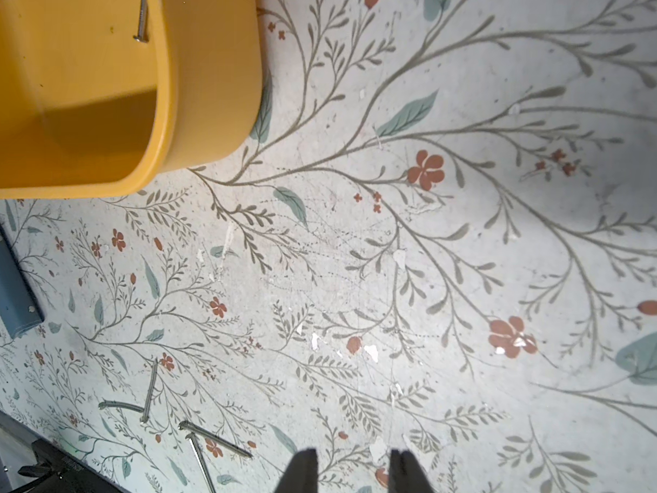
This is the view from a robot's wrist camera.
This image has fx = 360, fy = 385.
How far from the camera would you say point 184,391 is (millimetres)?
298
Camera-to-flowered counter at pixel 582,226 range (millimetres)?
128
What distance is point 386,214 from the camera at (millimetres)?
169
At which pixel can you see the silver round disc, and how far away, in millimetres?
Not in frame.
